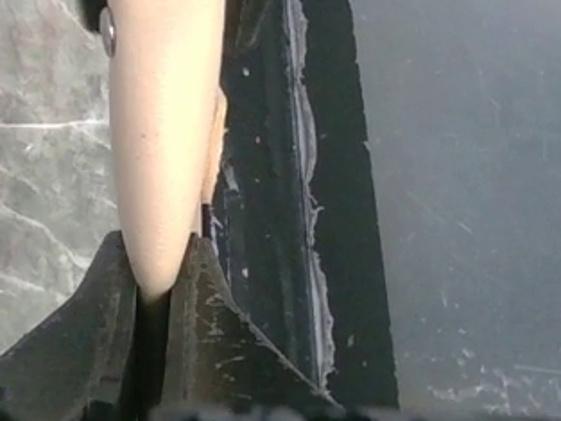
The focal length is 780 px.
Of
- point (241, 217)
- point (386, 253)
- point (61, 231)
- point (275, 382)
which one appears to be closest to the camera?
point (275, 382)

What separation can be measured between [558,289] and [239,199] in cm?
26.6

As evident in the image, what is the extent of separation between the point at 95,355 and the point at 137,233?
0.028 meters

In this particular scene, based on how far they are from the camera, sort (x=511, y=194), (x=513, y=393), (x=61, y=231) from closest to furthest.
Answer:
(x=61, y=231)
(x=513, y=393)
(x=511, y=194)

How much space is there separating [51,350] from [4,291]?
0.909 ft

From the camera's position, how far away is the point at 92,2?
123 mm

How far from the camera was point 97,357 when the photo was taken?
0.087m

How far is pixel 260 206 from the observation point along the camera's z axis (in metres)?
0.437

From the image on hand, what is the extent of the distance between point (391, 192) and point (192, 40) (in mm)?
406

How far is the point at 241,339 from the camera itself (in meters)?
0.094

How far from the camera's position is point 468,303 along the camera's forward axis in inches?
20.24

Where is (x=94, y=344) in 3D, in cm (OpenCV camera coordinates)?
(-2.2, 1.6, 9.0)

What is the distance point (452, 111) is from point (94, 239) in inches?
11.25

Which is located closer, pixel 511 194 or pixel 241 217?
pixel 241 217

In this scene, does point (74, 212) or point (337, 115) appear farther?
point (337, 115)

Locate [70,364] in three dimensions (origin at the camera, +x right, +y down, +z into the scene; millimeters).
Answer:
(-23, 17, 84)

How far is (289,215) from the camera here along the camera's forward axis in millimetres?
447

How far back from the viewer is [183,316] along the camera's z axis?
10.1 cm

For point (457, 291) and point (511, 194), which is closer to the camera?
point (457, 291)

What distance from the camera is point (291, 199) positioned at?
44.9 centimetres

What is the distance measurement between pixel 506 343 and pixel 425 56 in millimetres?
200

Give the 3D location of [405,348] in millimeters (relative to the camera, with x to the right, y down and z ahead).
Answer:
(72, 81, 474)

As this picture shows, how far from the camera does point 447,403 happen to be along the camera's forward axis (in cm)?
48.2
